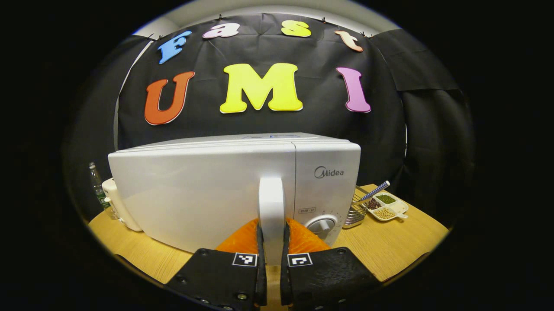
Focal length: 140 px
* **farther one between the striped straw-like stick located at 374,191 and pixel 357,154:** the striped straw-like stick located at 374,191
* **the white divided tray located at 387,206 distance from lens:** 0.28 m
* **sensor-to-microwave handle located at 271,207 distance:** 0.10 m
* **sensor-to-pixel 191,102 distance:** 0.46 m
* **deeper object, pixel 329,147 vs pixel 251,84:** pixel 251,84
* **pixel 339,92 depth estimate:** 0.52 m
